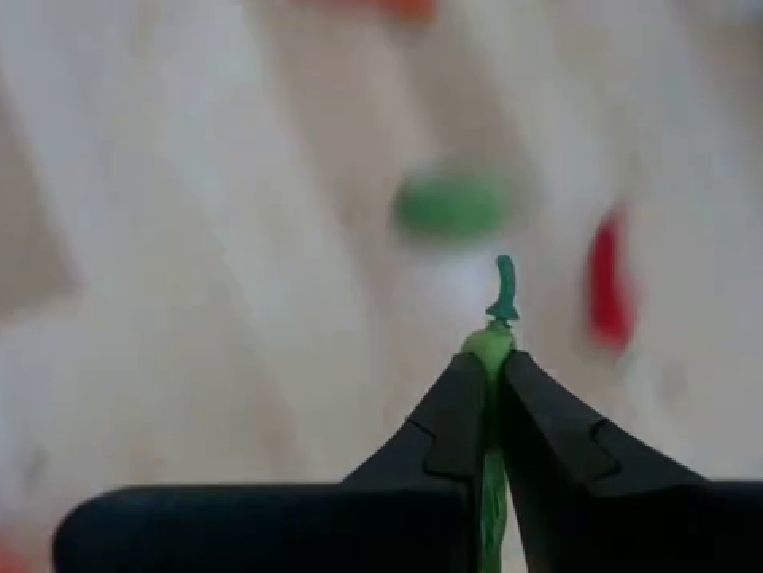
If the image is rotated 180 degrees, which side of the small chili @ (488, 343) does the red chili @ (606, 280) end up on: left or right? Left
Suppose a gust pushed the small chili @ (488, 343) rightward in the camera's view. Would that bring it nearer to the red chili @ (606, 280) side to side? Yes
